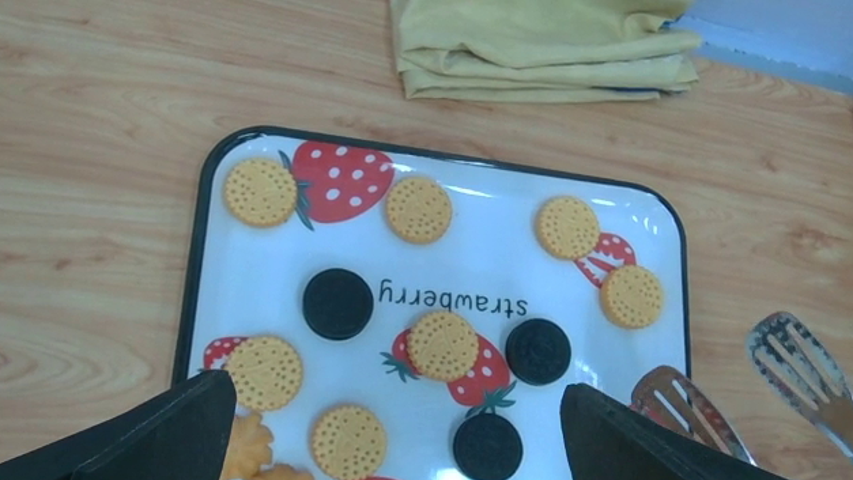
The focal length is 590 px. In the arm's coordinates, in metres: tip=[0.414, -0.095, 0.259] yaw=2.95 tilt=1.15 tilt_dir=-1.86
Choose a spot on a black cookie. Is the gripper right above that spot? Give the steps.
Black cookie: pixel (487, 441)
Where the gripper would land: (321, 441)
Gap right in the picture ~ 0.109 m
Gap up in the picture ~ 0.003 m
Picture right, in the arm's axes = (cos(yaw), sin(yaw)) = (cos(2.95), sin(2.95)) = (-0.982, 0.190)
Picture up, in the arm's axes = (-sin(yaw), cos(yaw)) = (-0.190, -0.982)
Move = gap right * picture right + gap up * picture up = 0.109 * (-0.982, 0.190) + 0.003 * (-0.190, -0.982) = (-0.108, 0.018) m
New position = tip + move = (0.414, -0.095) + (-0.108, 0.018) = (0.306, -0.077) m
Length of the move = sqrt((-0.108)**2 + 0.018**2) = 0.109 m
Lined up (within 0.02 m)? 0.109 >= 0.02, so no
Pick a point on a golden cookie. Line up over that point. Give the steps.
Golden cookie: pixel (347, 442)
Where the gripper would land: (321, 441)
Gap right in the picture ~ 0.016 m
Gap up in the picture ~ -0.001 m
Picture right, in the arm's axes = (cos(yaw), sin(yaw)) = (cos(2.95), sin(2.95)) = (-0.982, 0.190)
Picture up, in the arm's axes = (-sin(yaw), cos(yaw)) = (-0.190, -0.982)
Move = gap right * picture right + gap up * picture up = 0.016 * (-0.982, 0.190) + (-0.001) * (-0.190, -0.982) = (-0.016, 0.004) m
New position = tip + move = (0.414, -0.095) + (-0.016, 0.004) = (0.398, -0.091) m
Length of the move = sqrt((-0.016)**2 + 0.004**2) = 0.016 m
Lined up before moving (within 0.02 m)? 0.016 < 0.02, so yes
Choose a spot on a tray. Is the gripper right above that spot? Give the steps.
Tray: pixel (483, 272)
Where the gripper would land: (321, 441)
Gap right in the picture ~ 0.109 m
Gap up in the picture ~ 0.121 m
Picture right, in the arm's axes = (cos(yaw), sin(yaw)) = (cos(2.95), sin(2.95)) = (-0.982, 0.190)
Picture up, in the arm's axes = (-sin(yaw), cos(yaw)) = (-0.190, -0.982)
Move = gap right * picture right + gap up * picture up = 0.109 * (-0.982, 0.190) + 0.121 * (-0.190, -0.982) = (-0.130, -0.098) m
New position = tip + move = (0.414, -0.095) + (-0.130, -0.098) = (0.284, -0.193) m
Length of the move = sqrt((-0.130)**2 + (-0.098)**2) = 0.163 m
Lined up (within 0.02 m)? 0.163 >= 0.02, so no
